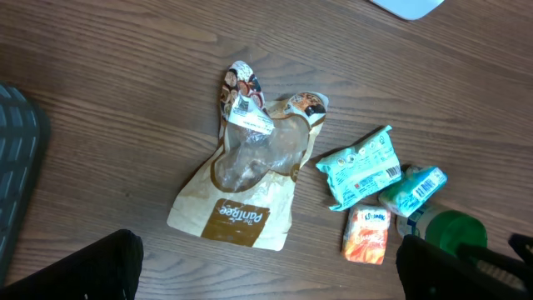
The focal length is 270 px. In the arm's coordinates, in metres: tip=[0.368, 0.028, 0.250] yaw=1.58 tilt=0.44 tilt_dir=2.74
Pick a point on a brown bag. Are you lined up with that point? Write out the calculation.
Brown bag: pixel (234, 200)
Where the gripper would land: (230, 169)
Error right in the image ≈ 0.005 m
Error up in the image ≈ -0.035 m
Image right, in the arm's axes = (cos(yaw), sin(yaw)) = (cos(1.58), sin(1.58)) = (-0.009, 1.000)
Image up, in the arm's axes = (-sin(yaw), cos(yaw)) = (-1.000, -0.009)
Move = error right * image right + error up * image up = 0.005 * (-0.009, 1.000) + (-0.035) * (-1.000, -0.009) = (0.035, 0.005) m
Target = tip + move = (0.368, 0.028) + (0.035, 0.005) = (0.403, 0.033) m
Length of the move = sqrt(0.035^2 + 0.005^2) = 0.035 m
Lined up (within 0.02 m)? 0.035 >= 0.02, so no
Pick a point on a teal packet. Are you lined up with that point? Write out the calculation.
Teal packet: pixel (361, 167)
Where the gripper would land: (230, 169)
Error right in the image ≈ 0.170 m
Error up in the image ≈ -0.001 m
Image right, in the arm's axes = (cos(yaw), sin(yaw)) = (cos(1.58), sin(1.58)) = (-0.009, 1.000)
Image up, in the arm's axes = (-sin(yaw), cos(yaw)) = (-1.000, -0.009)
Move = error right * image right + error up * image up = 0.170 * (-0.009, 1.000) + (-0.001) * (-1.000, -0.009) = (-0.001, 0.170) m
Target = tip + move = (0.368, 0.028) + (-0.001, 0.170) = (0.367, 0.198) m
Length of the move = sqrt((-0.001)^2 + 0.170^2) = 0.170 m
Lined up (within 0.02 m)? 0.170 >= 0.02, so no
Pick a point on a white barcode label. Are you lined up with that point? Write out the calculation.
White barcode label: pixel (393, 172)
Where the gripper would land: (230, 169)
Error right in the image ≈ 0.218 m
Error up in the image ≈ -0.007 m
Image right, in the arm's axes = (cos(yaw), sin(yaw)) = (cos(1.58), sin(1.58)) = (-0.009, 1.000)
Image up, in the arm's axes = (-sin(yaw), cos(yaw)) = (-1.000, -0.009)
Move = error right * image right + error up * image up = 0.218 * (-0.009, 1.000) + (-0.007) * (-1.000, -0.009) = (0.005, 0.218) m
Target = tip + move = (0.368, 0.028) + (0.005, 0.218) = (0.373, 0.246) m
Length of the move = sqrt(0.005^2 + 0.218^2) = 0.218 m
Lined up (within 0.02 m)? 0.218 >= 0.02, so no
